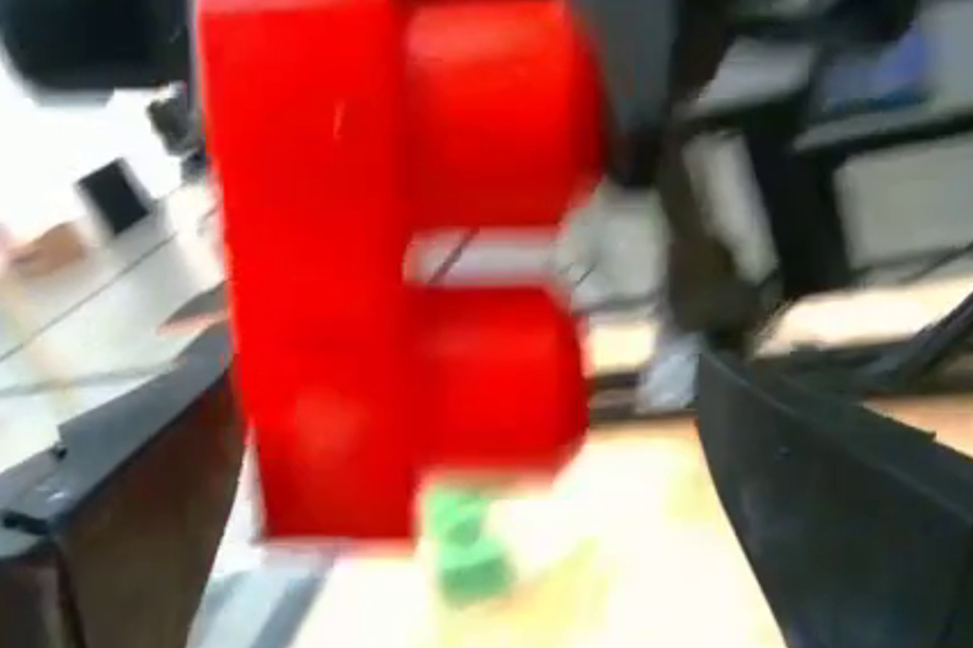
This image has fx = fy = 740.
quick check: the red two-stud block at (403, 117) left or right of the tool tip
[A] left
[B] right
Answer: A
